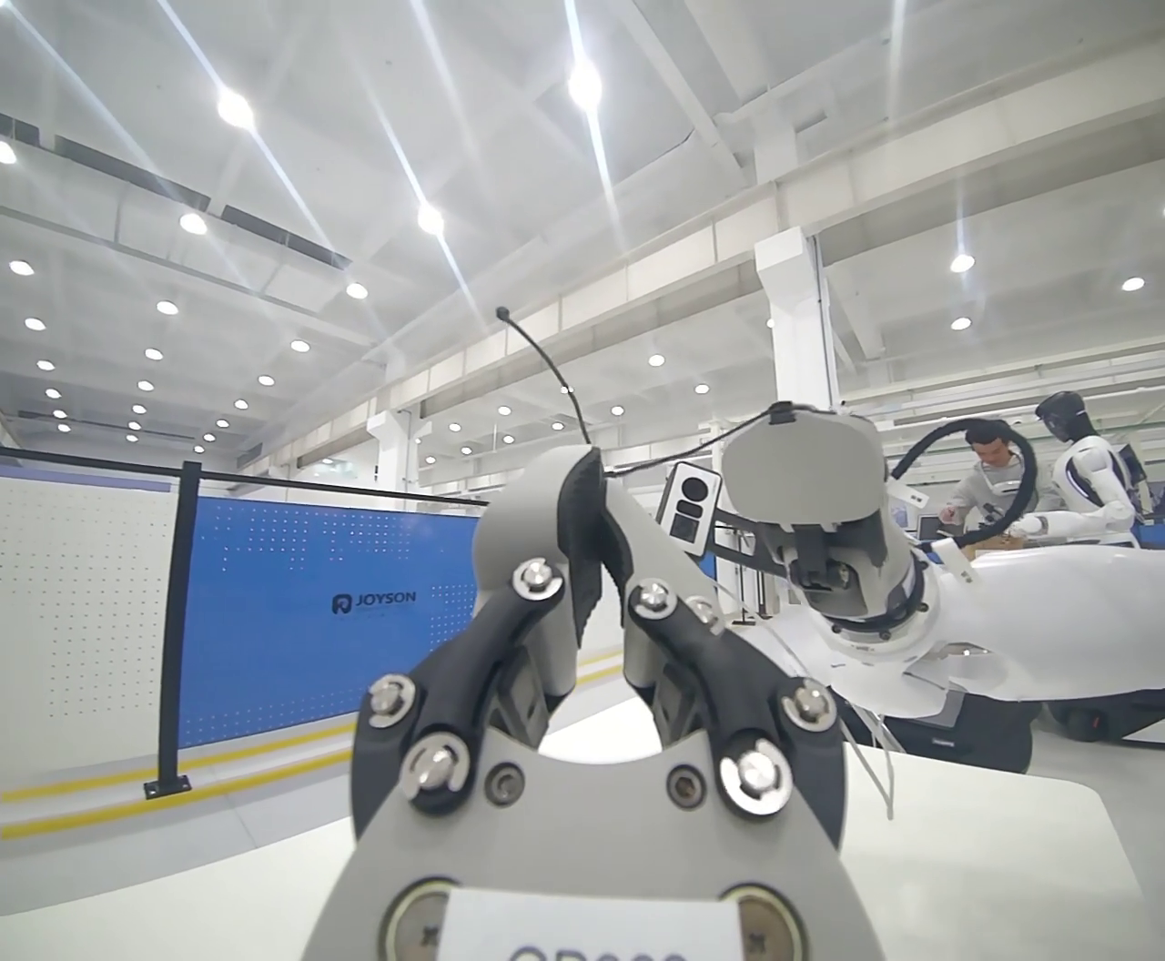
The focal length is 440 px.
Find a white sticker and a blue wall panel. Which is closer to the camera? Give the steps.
White sticker: pixel (590, 935), depth ≈ 4.4 cm
Blue wall panel: pixel (275, 581), depth ≈ 170.2 cm
Comparison: 4.4 < 170.2
Closer: white sticker
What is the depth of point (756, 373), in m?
5.56
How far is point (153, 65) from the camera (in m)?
2.51
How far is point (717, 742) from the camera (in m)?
0.06
